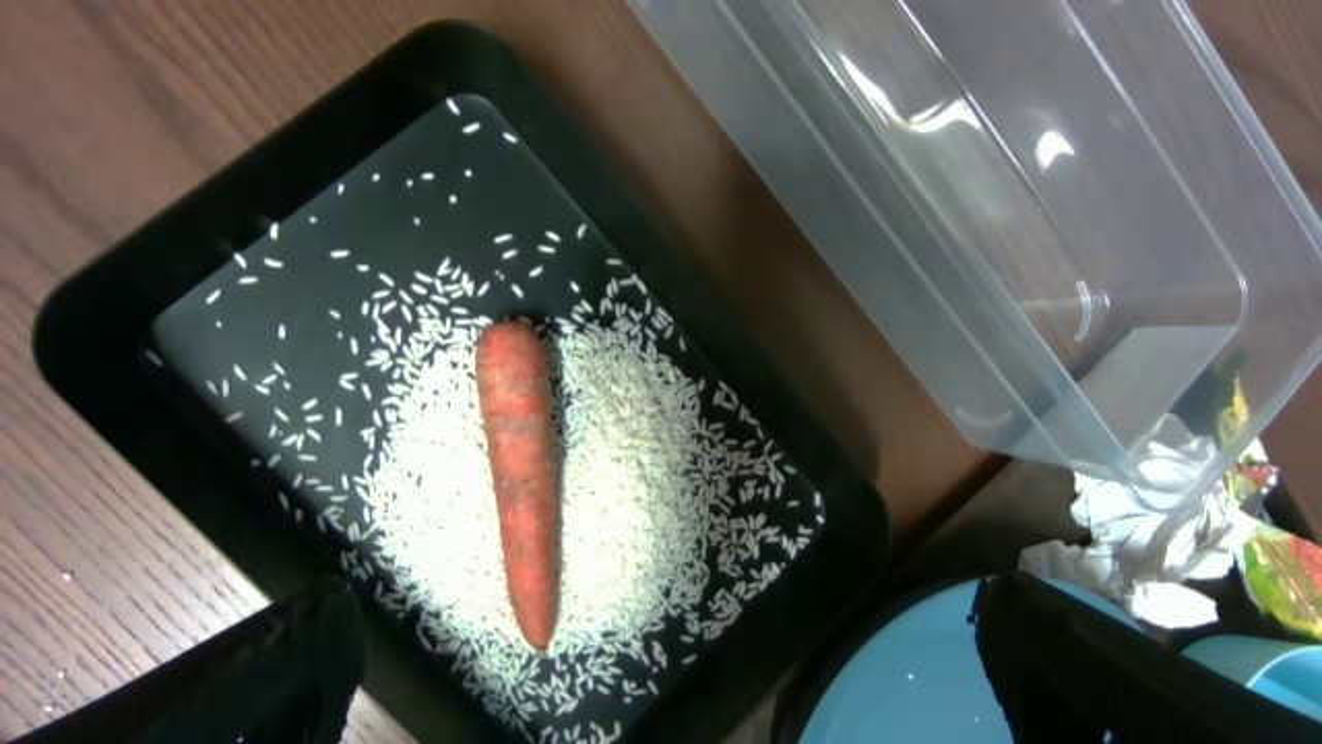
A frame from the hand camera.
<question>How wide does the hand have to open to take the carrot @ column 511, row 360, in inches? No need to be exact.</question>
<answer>1 in</answer>
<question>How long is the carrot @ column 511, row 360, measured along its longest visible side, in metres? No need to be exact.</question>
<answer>0.13 m</answer>
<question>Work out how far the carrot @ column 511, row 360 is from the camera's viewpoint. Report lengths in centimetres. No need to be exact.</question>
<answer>25 cm</answer>
